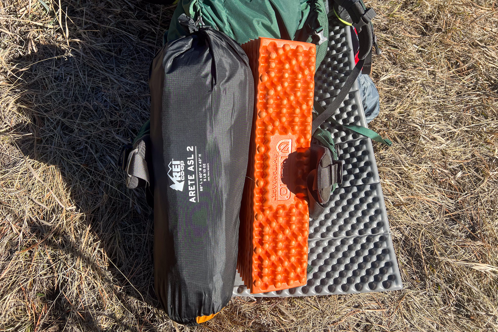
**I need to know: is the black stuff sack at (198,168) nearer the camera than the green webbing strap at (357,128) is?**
yes

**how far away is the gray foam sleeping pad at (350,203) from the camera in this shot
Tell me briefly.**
The gray foam sleeping pad at (350,203) sits 84.0 centimetres from the camera.

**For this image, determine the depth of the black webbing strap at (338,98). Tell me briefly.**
From the lens, the black webbing strap at (338,98) is about 81.4 centimetres away.

